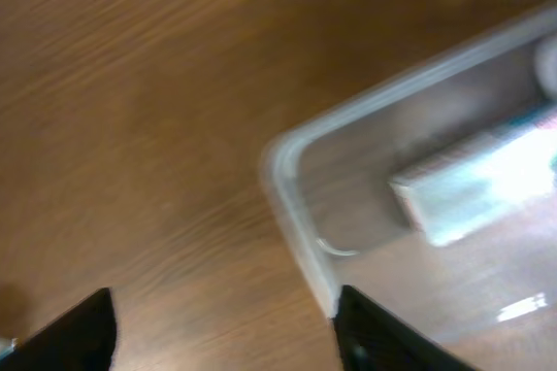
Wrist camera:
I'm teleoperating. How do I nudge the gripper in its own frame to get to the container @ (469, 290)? right 7.8 in, down 4.9 in and forward 5.4 in
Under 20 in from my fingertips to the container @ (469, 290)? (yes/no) yes
